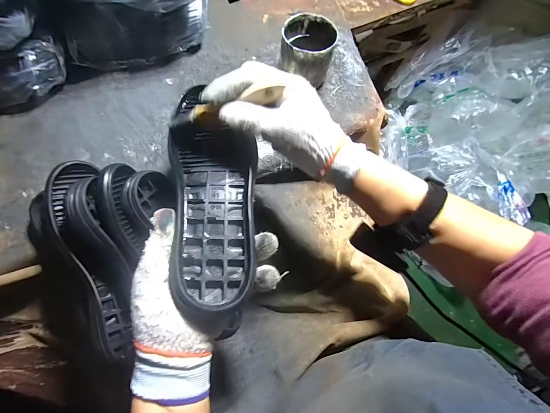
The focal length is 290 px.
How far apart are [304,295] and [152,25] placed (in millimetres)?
506

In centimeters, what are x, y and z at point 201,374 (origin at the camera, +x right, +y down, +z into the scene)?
(-6.9, 15.5, 26.9)

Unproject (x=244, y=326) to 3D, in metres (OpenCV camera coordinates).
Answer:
(-0.049, 0.193, 0.468)

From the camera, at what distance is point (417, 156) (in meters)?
0.926

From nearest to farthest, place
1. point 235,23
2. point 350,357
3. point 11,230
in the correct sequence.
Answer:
point 350,357 < point 11,230 < point 235,23

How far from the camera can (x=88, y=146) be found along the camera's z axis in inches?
18.11

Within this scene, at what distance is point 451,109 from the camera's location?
0.901 metres

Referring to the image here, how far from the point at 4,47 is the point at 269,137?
1.338ft

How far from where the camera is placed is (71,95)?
1.588 ft

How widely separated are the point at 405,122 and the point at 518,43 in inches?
17.14

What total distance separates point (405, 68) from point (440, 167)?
38.8 centimetres

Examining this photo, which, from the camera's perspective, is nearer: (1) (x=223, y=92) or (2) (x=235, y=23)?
(1) (x=223, y=92)

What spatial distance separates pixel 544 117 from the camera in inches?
38.41

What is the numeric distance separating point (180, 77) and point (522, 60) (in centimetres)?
110.2

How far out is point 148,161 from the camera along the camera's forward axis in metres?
0.458

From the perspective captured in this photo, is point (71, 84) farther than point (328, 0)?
No

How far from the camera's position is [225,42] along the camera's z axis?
0.542 m

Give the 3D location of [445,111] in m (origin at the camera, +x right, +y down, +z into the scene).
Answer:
(0.540, -0.302, 0.912)

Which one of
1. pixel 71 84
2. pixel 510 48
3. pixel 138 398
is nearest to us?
pixel 138 398

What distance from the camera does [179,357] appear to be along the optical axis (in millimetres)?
255

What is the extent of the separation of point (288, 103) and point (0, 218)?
17.90 inches

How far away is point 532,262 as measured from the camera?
0.856ft

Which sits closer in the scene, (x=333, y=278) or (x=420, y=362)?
(x=420, y=362)
